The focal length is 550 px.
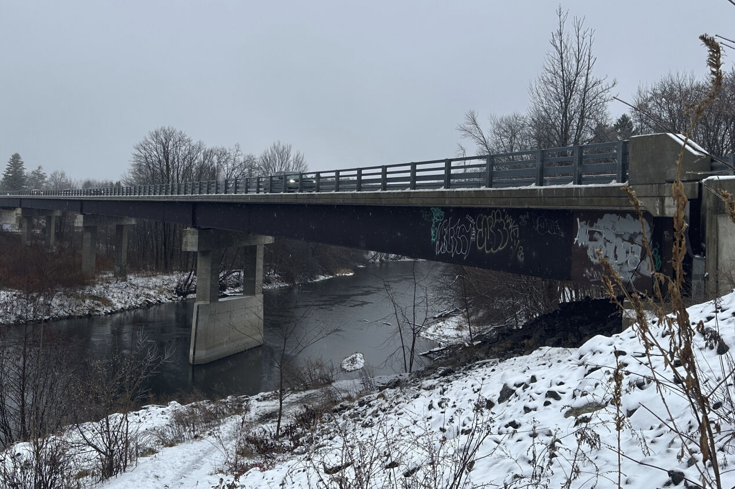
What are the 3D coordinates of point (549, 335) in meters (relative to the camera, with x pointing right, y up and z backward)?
(4.74, -2.39, -14.96)

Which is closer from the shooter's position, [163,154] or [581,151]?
[581,151]

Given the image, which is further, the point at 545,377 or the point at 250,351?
the point at 250,351

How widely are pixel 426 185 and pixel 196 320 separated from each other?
1776 centimetres

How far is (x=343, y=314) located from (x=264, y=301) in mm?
9440

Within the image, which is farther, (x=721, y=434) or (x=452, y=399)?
(x=452, y=399)

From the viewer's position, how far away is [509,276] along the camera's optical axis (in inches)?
985

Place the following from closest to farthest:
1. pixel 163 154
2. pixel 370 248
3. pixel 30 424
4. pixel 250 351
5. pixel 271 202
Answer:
pixel 30 424 → pixel 370 248 → pixel 271 202 → pixel 250 351 → pixel 163 154

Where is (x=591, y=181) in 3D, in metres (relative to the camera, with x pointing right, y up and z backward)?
(4.49, 1.29, -11.42)

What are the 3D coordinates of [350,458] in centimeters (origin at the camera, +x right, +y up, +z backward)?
(-26, -298, -773)

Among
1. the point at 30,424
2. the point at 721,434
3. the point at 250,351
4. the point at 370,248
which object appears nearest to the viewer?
the point at 721,434

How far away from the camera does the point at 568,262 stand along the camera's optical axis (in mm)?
11675

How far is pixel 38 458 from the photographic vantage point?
931 cm

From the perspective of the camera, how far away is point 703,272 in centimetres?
971

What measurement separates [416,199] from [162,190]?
36.7 m

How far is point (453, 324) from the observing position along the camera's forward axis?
32.0 metres

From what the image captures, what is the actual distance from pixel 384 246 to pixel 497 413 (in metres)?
9.22

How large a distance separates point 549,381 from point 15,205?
78402 mm

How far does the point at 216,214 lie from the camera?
30492 mm

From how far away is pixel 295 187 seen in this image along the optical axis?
23821 mm

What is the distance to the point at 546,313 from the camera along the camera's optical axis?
18.6 meters

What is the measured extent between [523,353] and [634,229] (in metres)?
4.54

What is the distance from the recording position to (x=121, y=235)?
1936 inches
